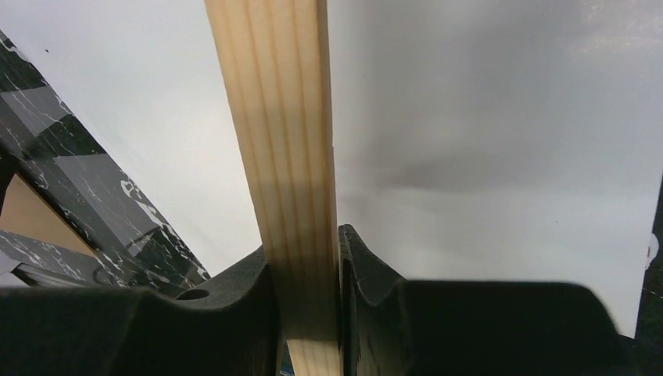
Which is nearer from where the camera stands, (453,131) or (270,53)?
(270,53)

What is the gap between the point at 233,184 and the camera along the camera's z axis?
0.210 meters

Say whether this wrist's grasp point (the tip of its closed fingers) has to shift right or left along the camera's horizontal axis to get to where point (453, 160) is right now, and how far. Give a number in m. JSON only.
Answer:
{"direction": "right", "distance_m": 0.058}

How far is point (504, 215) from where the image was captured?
0.148m

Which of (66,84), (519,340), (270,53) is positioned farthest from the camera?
(66,84)

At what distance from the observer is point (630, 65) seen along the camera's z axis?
9.8cm

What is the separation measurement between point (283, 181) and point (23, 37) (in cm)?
21.8

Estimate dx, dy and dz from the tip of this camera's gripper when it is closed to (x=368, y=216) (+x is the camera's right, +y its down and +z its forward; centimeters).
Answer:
(2.7, -0.4, 3.3)

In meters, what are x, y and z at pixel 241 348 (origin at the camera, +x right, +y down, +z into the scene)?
(-0.018, 0.031, 0.066)

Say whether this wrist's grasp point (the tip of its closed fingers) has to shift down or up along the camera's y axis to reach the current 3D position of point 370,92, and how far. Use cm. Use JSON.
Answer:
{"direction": "up", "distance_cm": 5.7}

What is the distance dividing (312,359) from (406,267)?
9.5cm

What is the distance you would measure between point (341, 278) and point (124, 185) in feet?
0.752

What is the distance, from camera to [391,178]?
0.522 feet

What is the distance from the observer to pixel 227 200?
224 millimetres

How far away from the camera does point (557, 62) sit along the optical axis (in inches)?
4.10

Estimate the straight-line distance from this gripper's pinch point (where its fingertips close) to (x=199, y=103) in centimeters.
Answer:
9.1

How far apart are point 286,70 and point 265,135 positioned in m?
0.015

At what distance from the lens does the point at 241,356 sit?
0.066m

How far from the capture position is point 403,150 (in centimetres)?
14.7

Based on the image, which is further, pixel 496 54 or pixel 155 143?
pixel 155 143

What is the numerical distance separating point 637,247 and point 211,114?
20.1 centimetres

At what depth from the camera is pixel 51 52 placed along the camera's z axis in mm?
193

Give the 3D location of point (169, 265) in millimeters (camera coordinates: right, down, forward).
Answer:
(-164, 74, 341)

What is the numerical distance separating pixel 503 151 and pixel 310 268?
8.8cm

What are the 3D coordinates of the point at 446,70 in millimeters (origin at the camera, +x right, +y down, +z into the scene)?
(40, -42, 118)

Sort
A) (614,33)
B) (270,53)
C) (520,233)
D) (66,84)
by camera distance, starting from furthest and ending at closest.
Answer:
(66,84) > (520,233) > (614,33) > (270,53)
